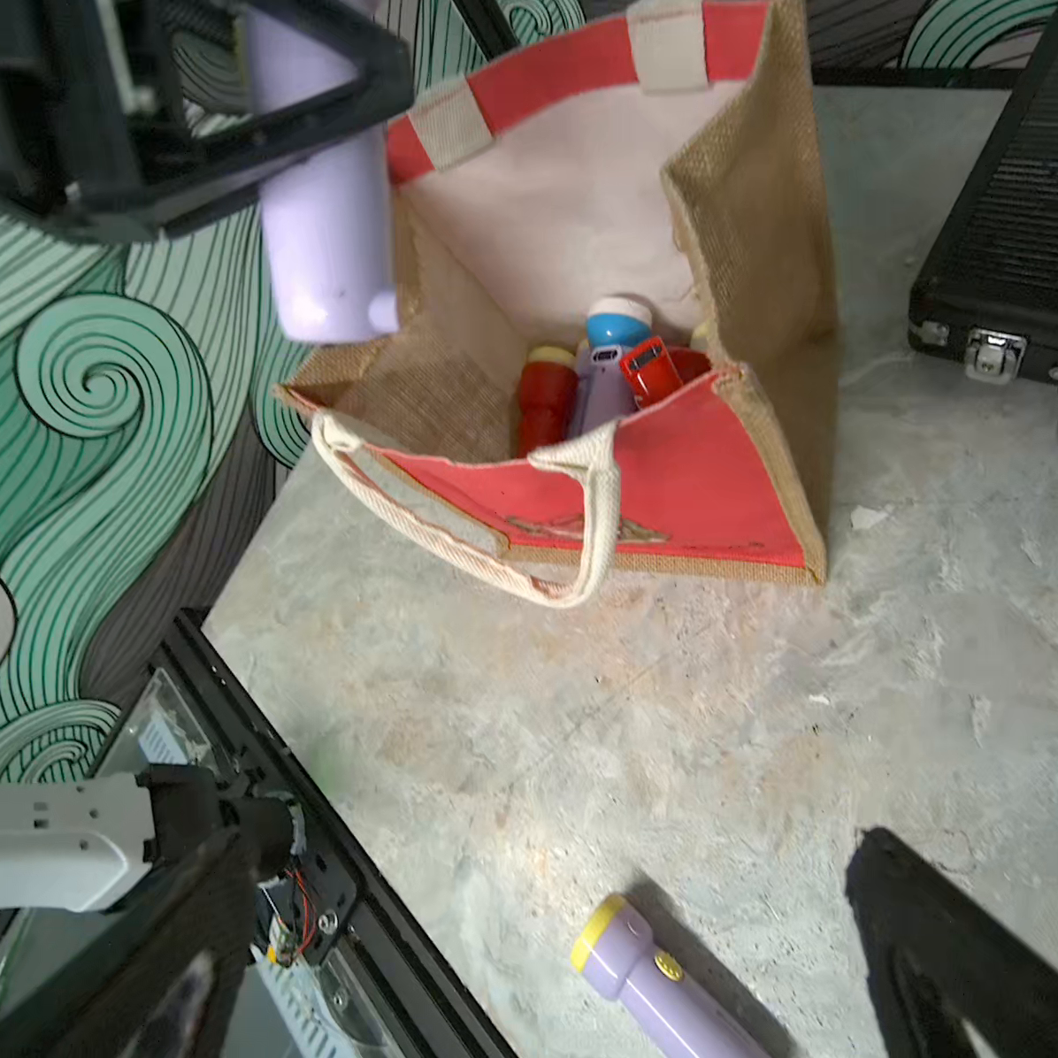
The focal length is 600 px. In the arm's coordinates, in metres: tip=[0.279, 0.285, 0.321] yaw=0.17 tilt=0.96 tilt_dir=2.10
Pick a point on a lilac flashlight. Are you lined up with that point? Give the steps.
Lilac flashlight: at (620, 960)
Going straight down, the gripper lands at: (781, 820)
Gap right in the image ≈ -0.089 m
Gap up in the image ≈ -0.067 m
Image right, in the arm's axes = (cos(yaw), sin(yaw)) = (cos(0.17), sin(0.17)) = (0.986, 0.169)
Image up, in the arm's axes = (-sin(yaw), cos(yaw)) = (-0.169, 0.986)
Move = gap right · image right + gap up · image up = -0.089 · (0.986, 0.169) + (-0.067) · (-0.169, 0.986) = (-0.076, -0.081) m
Target = tip + move = (0.279, 0.285) + (-0.076, -0.081) = (0.203, 0.204) m
Length of the move = √((-0.076)² + (-0.081)²) = 0.111 m
Lined up (within 0.02 m)? 0.111 ≥ 0.02, so no
